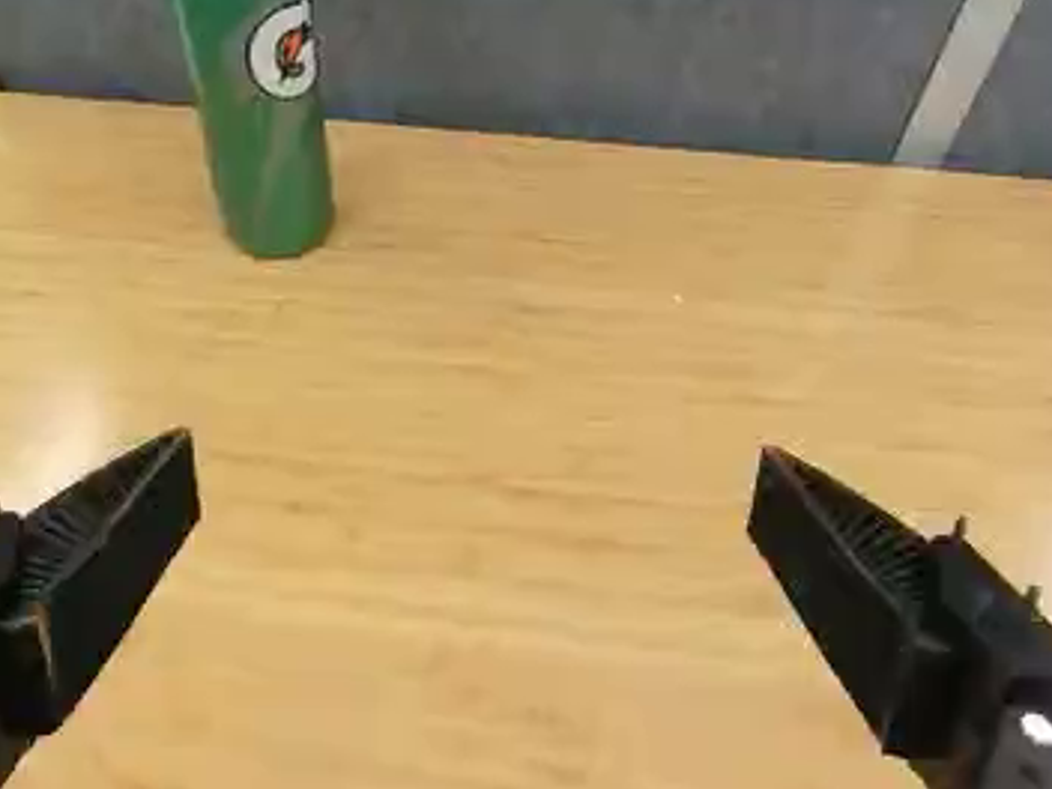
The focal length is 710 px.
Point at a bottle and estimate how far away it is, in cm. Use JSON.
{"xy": [261, 106], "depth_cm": 40.9}
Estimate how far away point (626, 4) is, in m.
0.567
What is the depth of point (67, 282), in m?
0.457
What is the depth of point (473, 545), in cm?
33.0
